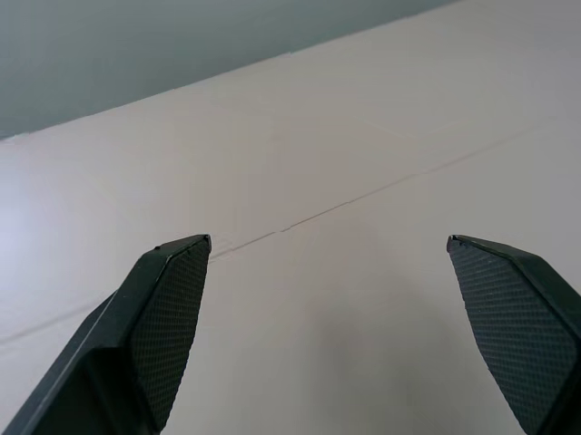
### From where the camera stands, is the point at x=135, y=381 or the point at x=479, y=253 closer?
(A) the point at x=135, y=381 (B) the point at x=479, y=253
(A)

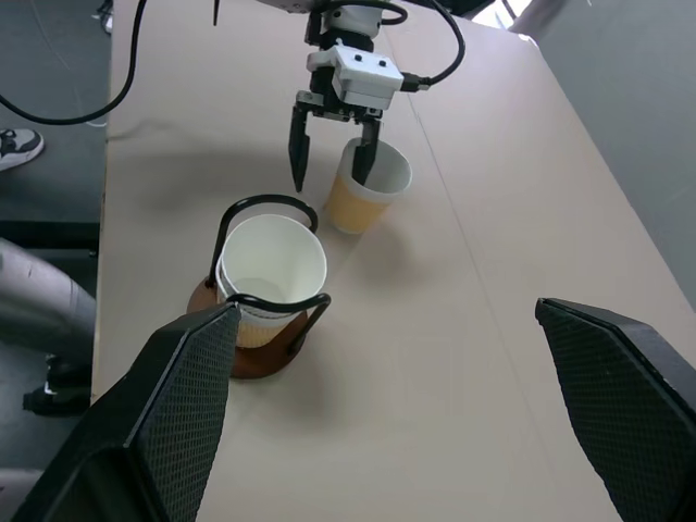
### From where the camera stands, is the point at x=342, y=39 or the point at x=531, y=23 closer?
(A) the point at x=531, y=23 (B) the point at x=342, y=39
(B)

